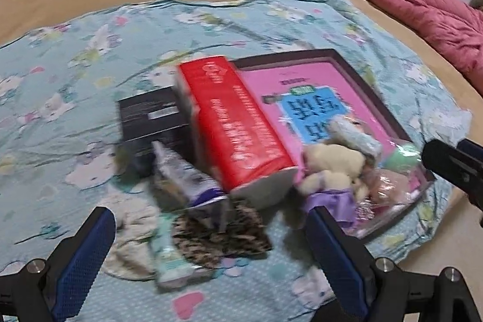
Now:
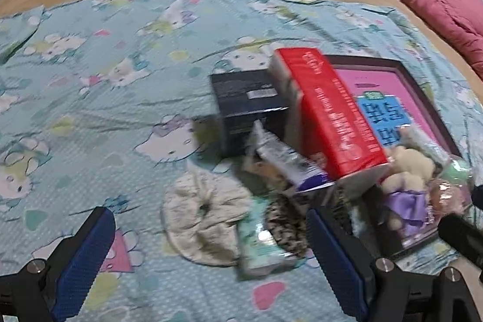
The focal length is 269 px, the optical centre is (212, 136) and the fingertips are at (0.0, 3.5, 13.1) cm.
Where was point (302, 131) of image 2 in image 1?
[202, 145]
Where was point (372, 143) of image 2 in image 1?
[273, 148]
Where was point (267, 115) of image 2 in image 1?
[169, 133]
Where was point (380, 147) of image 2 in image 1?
[284, 150]
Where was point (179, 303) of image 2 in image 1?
[107, 315]
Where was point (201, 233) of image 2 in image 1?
[117, 251]
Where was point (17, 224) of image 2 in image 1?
out of view
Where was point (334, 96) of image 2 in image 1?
[234, 104]
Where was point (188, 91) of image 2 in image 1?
[111, 116]
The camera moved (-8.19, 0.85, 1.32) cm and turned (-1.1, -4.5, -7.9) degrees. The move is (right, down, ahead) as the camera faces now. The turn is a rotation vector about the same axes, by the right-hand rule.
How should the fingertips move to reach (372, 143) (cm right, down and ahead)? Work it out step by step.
Same point in image 1: (273, 148)
Lens distortion: too large to triangulate
Depth by eye ~ 23.0 cm
Right of the camera ~ 15.7 cm
Down from the camera ~ 0.7 cm
Offset = (right, down, depth) - fingertips = (15.7, 0.7, 23.0) - (0.0, 3.5, 13.1) = (15.7, -2.8, 9.9) cm
If I closed now, would that point be between the fingertips? no
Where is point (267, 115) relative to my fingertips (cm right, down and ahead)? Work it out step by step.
Same point in image 1: (169, 133)
Lens distortion: small
With the camera's turn undone = (169, 133) rotated by (1.1, 4.5, 7.9) degrees = (192, 124)
Shift in x = 192 - 267 = -75 px
Pixels from centre = 192 - 212 = -20 px
Depth = (focal length * move right - pixels from centre * move ahead) / shift = (269 * (-8.19) - (-20) * 1.32) / (-75) = (-2203.11 - (-26.4)) / (-75) = -2176.71 / (-75) = 29.0 cm
Right of the camera = (x - centre x) * depth / focal length = (267 - 212) * 29.0 / 269 = 5.9 cm
Down from the camera = (y - centre y) * depth / focal length = (115 - 136) * 29.0 / 269 = -2.3 cm
Offset = (right, down, depth) - fingertips = (5.9, -2.3, 29.0) - (0.0, 3.5, 13.1) = (5.9, -5.8, 15.9) cm
If I closed now, would that point be between the fingertips? no
